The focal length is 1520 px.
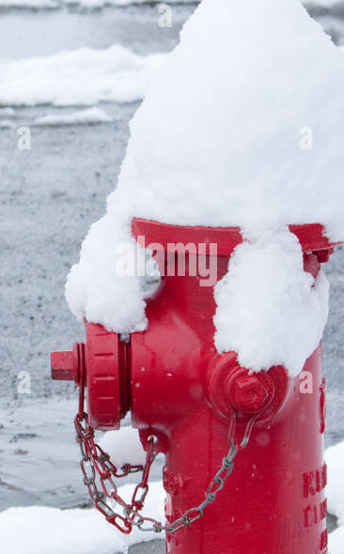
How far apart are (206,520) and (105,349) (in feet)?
1.18

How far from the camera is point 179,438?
266cm

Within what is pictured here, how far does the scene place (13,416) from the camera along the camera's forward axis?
4.51 m

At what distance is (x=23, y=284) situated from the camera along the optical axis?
5483mm

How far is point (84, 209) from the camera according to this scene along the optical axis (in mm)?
6212

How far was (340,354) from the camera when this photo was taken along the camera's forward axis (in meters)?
4.99

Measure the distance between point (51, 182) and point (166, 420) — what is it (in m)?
3.99

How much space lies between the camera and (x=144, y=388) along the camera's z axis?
2594 mm

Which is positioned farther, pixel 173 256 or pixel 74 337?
pixel 74 337

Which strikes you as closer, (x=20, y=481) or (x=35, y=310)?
(x=20, y=481)

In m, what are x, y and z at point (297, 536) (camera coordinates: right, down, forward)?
(0.22, 0.46, 2.70)

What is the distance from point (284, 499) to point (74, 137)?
15.2 feet

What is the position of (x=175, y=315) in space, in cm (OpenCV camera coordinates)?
(1, 7, 263)

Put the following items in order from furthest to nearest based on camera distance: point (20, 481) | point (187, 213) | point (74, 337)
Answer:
point (74, 337) > point (20, 481) > point (187, 213)

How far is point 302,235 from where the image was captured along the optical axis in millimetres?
2596

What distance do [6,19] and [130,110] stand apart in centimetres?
212

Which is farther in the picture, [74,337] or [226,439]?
[74,337]

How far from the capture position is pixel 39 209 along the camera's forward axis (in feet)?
20.5

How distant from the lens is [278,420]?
8.63ft

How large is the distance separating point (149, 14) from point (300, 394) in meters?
7.03

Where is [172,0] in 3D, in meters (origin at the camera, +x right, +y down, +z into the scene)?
(0.00, -1.76, 9.71)

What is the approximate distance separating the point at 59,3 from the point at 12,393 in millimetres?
5596

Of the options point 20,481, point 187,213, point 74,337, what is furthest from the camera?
point 74,337
